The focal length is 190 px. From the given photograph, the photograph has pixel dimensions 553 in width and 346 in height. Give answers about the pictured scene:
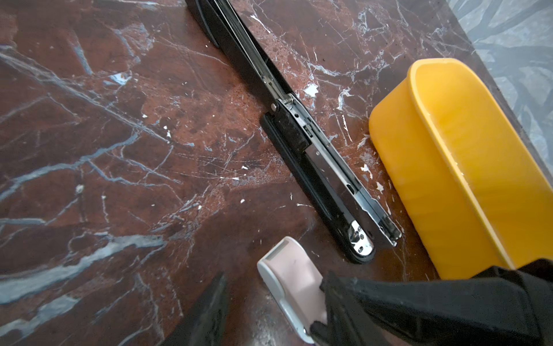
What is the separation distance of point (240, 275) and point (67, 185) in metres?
0.116

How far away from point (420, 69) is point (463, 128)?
5.15 inches

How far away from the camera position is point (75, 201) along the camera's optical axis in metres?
0.113

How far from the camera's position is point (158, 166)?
136 millimetres

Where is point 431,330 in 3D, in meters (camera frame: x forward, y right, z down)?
(0.100, 0.080, 0.076)

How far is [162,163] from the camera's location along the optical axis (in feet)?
0.449

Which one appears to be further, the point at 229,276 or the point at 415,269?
the point at 415,269

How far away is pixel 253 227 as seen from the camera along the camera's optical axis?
14.7cm

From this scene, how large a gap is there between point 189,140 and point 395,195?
0.703 ft

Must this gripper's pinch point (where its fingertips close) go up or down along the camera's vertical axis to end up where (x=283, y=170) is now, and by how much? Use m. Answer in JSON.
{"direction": "up", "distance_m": 0.052}

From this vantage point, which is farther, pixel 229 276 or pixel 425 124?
pixel 425 124

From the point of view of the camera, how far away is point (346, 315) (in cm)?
6.6

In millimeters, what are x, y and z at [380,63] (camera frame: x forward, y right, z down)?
(292, 157, -153)

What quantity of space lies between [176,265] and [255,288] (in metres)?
0.054

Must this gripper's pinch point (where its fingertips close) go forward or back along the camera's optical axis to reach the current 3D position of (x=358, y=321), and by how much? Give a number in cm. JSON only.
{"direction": "back", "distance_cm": 3.1}

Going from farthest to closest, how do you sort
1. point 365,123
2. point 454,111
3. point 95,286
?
point 454,111
point 365,123
point 95,286

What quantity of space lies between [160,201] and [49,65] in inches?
4.45

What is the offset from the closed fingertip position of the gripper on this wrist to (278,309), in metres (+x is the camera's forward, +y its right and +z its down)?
(0.042, 0.002, 0.039)

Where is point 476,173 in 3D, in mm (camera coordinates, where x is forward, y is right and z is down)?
(257, 266, 1)

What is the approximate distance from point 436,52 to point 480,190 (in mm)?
284

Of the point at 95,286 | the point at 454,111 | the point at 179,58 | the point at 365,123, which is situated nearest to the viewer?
the point at 95,286

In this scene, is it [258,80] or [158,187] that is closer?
[158,187]

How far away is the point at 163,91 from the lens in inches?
6.03

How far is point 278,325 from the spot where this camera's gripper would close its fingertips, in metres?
0.061

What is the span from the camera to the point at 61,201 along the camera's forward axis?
111 millimetres

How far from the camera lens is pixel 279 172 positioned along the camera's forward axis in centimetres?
17.0

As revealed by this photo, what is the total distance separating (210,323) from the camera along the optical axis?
7.5 centimetres
